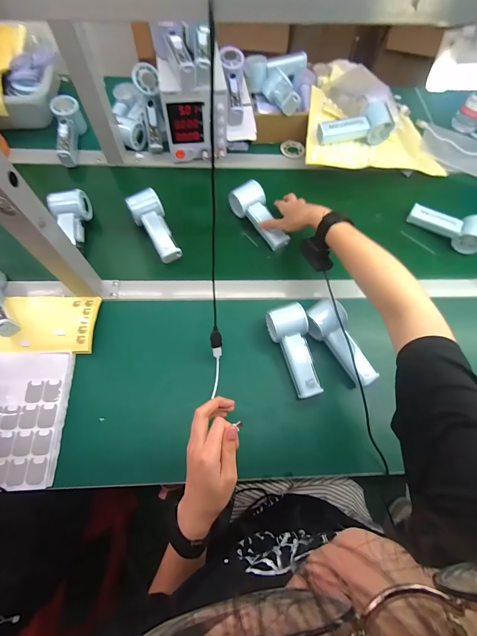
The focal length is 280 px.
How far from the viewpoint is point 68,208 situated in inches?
21.64

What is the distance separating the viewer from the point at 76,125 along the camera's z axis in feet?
2.170

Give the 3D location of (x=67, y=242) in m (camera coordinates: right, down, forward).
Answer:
(-0.248, -0.109, 0.410)

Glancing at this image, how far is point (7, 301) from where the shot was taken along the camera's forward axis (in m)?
0.503

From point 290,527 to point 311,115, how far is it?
2.780 ft

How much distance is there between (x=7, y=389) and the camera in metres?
0.438

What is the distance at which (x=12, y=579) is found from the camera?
45.8cm

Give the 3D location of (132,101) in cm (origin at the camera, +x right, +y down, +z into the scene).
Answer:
(-25.0, -51.2, 67.2)

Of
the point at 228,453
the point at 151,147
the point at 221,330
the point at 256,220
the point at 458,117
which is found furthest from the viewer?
the point at 458,117

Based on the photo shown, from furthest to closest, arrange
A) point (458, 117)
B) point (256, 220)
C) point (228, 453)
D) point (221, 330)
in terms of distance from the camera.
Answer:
point (458, 117), point (256, 220), point (221, 330), point (228, 453)

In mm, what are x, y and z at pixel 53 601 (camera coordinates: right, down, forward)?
(-349, 537, 537)

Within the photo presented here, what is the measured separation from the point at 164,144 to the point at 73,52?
220 mm

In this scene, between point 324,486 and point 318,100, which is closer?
point 324,486

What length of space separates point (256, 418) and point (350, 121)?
2.110 feet

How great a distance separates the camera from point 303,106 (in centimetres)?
68.3

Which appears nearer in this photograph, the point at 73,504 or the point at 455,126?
the point at 73,504

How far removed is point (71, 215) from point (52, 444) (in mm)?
408

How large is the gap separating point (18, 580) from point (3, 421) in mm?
284

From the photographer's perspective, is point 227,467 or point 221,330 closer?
point 227,467

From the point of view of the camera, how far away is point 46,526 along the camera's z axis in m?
0.530

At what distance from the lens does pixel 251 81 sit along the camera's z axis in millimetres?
710

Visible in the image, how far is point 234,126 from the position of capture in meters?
0.625

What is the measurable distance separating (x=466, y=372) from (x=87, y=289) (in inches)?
21.15
